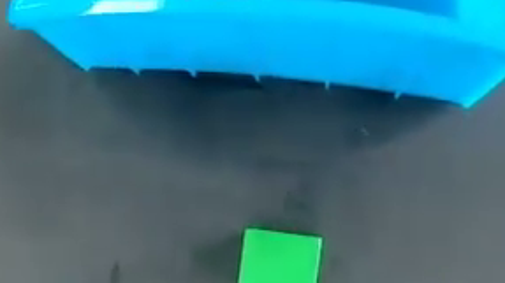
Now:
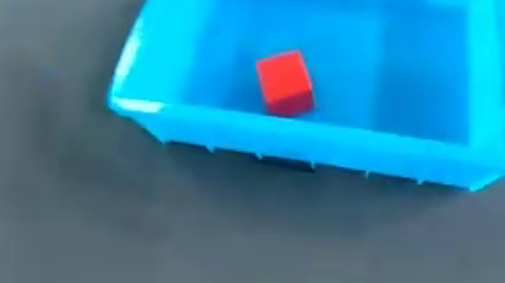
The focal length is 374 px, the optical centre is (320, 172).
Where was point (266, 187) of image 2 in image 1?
[202, 110]
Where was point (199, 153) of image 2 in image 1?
[129, 80]
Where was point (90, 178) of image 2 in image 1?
[13, 123]
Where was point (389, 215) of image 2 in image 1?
[360, 138]
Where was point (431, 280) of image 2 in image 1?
[419, 223]
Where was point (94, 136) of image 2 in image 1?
[19, 76]
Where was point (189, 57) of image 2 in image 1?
out of view
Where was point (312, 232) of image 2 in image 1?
[259, 164]
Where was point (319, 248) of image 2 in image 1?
[269, 184]
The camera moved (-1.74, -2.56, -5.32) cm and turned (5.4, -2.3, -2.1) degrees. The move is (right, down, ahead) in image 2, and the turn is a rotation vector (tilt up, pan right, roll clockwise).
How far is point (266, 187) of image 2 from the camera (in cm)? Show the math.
Match in image 1: (202, 110)
Lens distortion: too large to triangulate
Depth by eye: about 24.1 cm
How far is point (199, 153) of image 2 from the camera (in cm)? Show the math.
Match in image 1: (129, 80)
Lens distortion: too large to triangulate
Depth by eye: about 24.8 cm
